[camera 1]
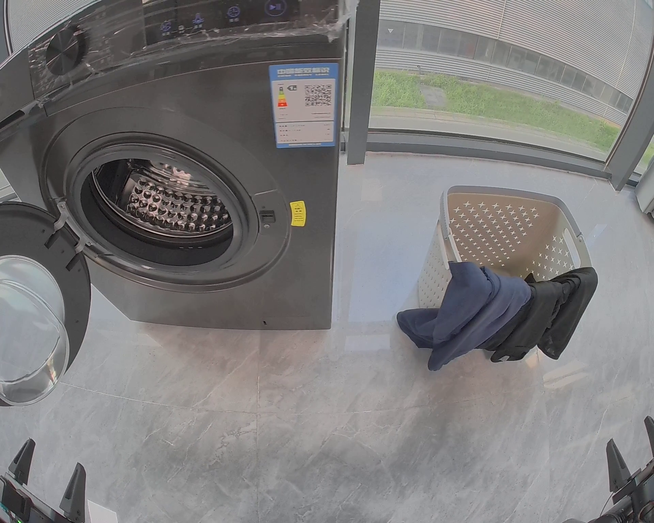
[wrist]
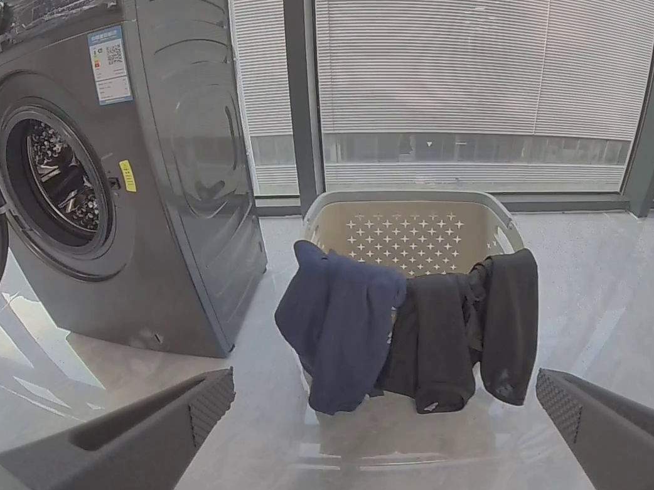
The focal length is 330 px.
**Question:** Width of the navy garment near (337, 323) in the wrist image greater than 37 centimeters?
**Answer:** Nope

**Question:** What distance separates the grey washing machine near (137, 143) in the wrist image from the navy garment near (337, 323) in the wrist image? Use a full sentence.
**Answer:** A straight line from the grey washing machine near (137, 143) in the wrist image to the navy garment near (337, 323) in the wrist image would be 41.9 centimeters long.

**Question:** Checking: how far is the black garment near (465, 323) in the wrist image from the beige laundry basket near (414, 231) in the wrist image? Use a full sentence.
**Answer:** A straight line from the black garment near (465, 323) in the wrist image to the beige laundry basket near (414, 231) in the wrist image would be 28.4 centimeters long.

